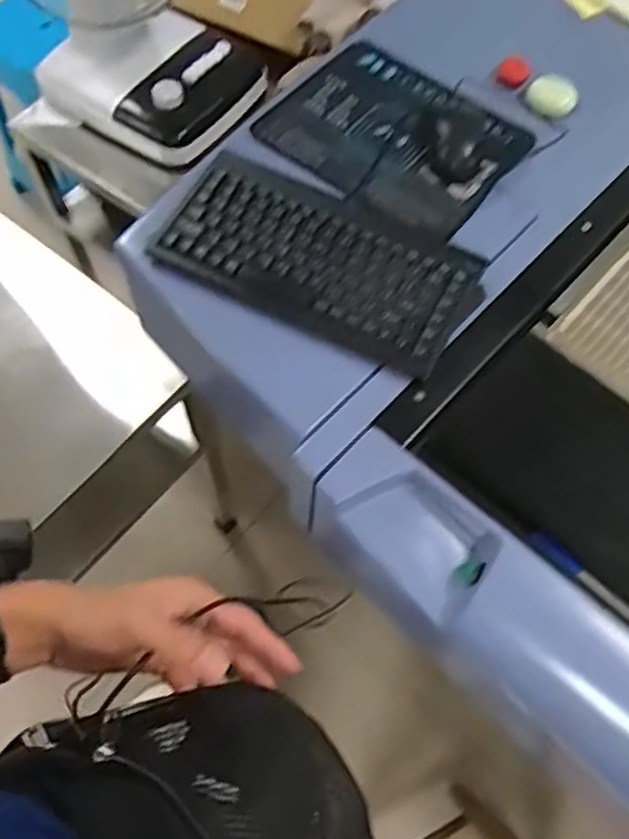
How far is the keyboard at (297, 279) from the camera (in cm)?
68.5
